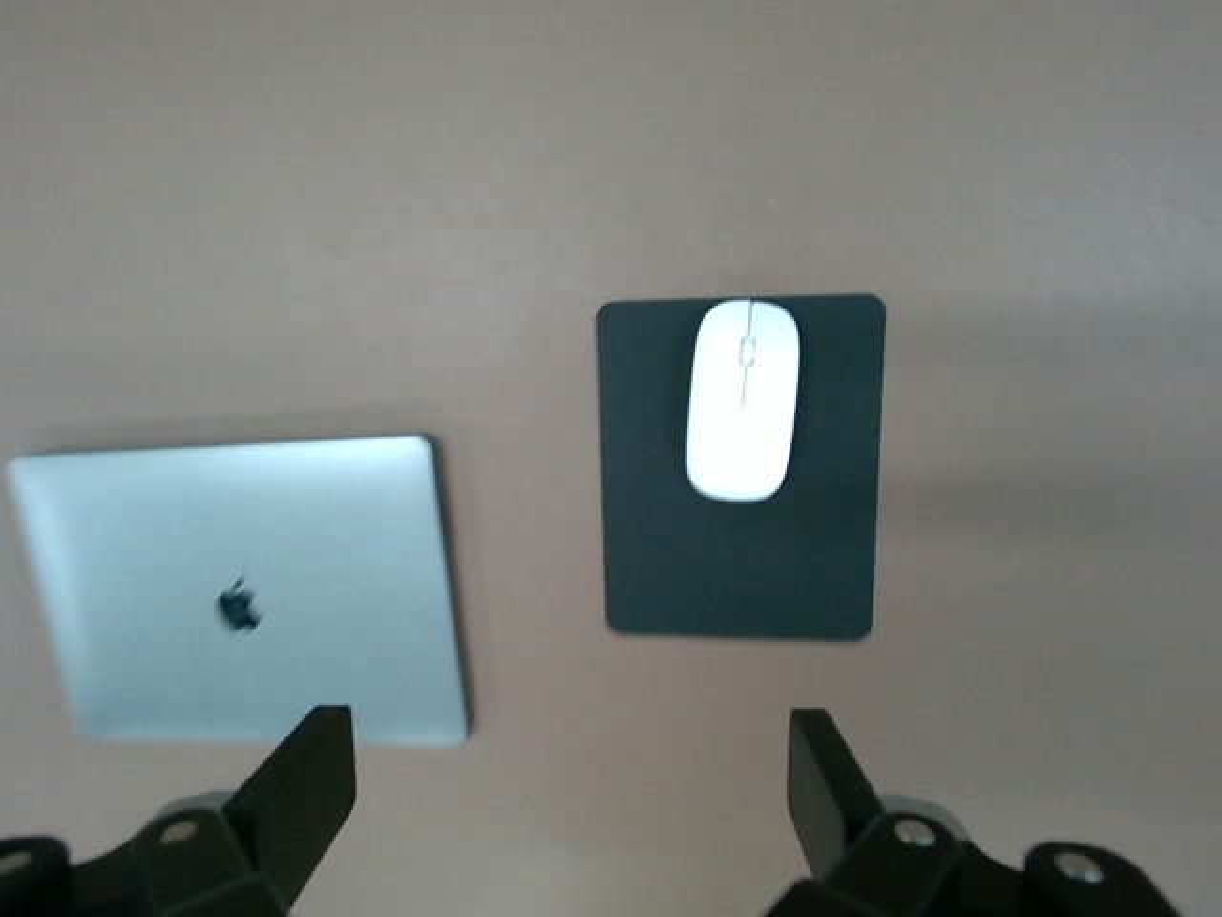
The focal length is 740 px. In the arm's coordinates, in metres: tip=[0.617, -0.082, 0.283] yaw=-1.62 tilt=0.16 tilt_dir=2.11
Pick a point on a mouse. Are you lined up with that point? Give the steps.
Mouse: pixel (749, 348)
Where the gripper would land: (664, 484)
Gap right in the image ≈ 0.048 m
Gap up in the image ≈ 0.081 m
Image right, in the arm's axes = (cos(yaw), sin(yaw)) = (cos(-1.62), sin(-1.62)) = (-0.049, -0.999)
Image up, in the arm's axes = (-sin(yaw), cos(yaw)) = (0.999, -0.049)
Move = gap right × image right + gap up × image up = 0.048 × (-0.049, -0.999) + 0.081 × (0.999, -0.049) = (0.079, -0.052) m
Target = tip + move = (0.617, -0.082) + (0.079, -0.052) = (0.696, -0.134) m
Length of the move = √(0.079² + (-0.052)²) = 0.095 m
Lined up (within 0.02 m)? 0.095 ≥ 0.02, so no
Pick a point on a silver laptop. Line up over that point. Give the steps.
Silver laptop: pixel (231, 587)
Where the gripper would land: (664, 484)
Gap right in the image ≈ -0.293 m
Gap up in the image ≈ -0.073 m
Image right, in the arm's axes = (cos(yaw), sin(yaw)) = (cos(-1.62), sin(-1.62)) = (-0.049, -0.999)
Image up, in the arm's axes = (-sin(yaw), cos(yaw)) = (0.999, -0.049)
Move = gap right × image right + gap up × image up = -0.293 × (-0.049, -0.999) + (-0.073) × (0.999, -0.049) = (-0.059, 0.296) m
Target = tip + move = (0.617, -0.082) + (-0.059, 0.296) = (0.558, 0.214) m
Length of the move = √((-0.059)² + 0.296²) = 0.302 m
Lined up already (within 0.02 m)? 0.302 ≥ 0.02, so no
